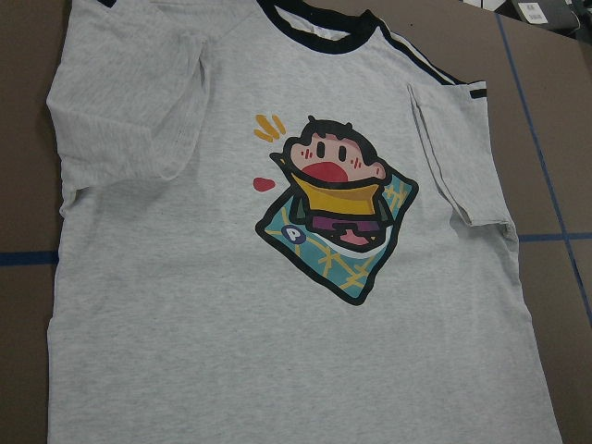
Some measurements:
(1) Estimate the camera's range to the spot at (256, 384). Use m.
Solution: 0.366
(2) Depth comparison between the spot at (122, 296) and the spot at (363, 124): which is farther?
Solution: spot at (363, 124)
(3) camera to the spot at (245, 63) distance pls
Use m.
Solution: 0.464
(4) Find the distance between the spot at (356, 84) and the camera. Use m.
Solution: 0.531
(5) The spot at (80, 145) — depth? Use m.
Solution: 0.346
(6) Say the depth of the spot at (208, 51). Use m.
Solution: 0.447
